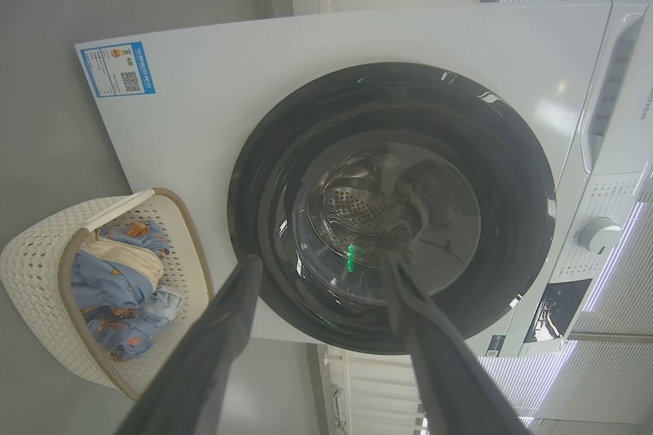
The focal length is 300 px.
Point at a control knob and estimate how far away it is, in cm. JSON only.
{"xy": [598, 234], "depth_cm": 43.1}
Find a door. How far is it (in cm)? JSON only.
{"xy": [506, 178], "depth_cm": 39.4}
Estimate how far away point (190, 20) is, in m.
0.690
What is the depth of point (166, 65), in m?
0.405
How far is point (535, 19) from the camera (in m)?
0.321
